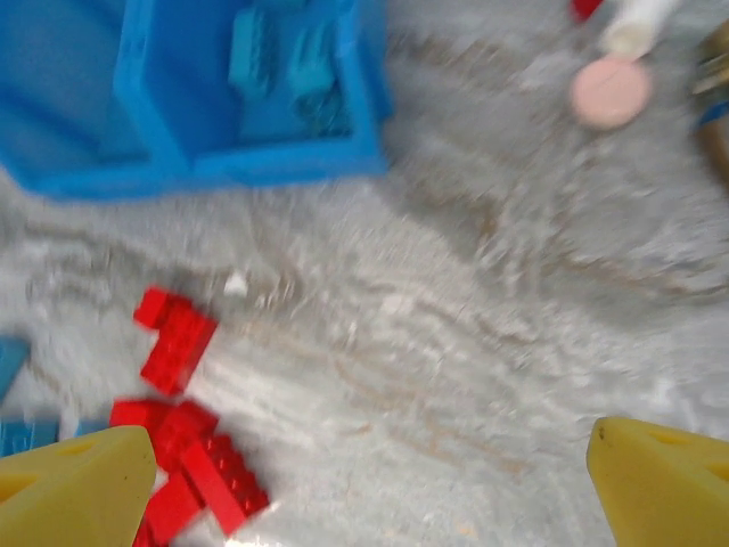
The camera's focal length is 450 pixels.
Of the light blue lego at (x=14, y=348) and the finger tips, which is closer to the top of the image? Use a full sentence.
The light blue lego at (x=14, y=348) is nearer the top of the image than the finger tips.
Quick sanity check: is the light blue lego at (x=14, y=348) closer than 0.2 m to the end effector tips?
No.
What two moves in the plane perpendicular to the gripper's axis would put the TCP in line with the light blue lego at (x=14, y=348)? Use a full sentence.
The in-plane displacement from the gripper axis to the light blue lego at (x=14, y=348) amounts to 31 cm left and 15 cm down.
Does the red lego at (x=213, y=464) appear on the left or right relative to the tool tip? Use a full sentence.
To line up with the red lego at (x=213, y=464), the gripper must shift left.
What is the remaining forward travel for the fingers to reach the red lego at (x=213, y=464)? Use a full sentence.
Depth-wise, along the approach, the red lego at (x=213, y=464) lies in front of the fingers by 14 cm.
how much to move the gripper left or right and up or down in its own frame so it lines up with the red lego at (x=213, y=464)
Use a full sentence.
To line the gripper up with the red lego at (x=213, y=464) in its own frame, it should move 10 cm left and 17 cm down.
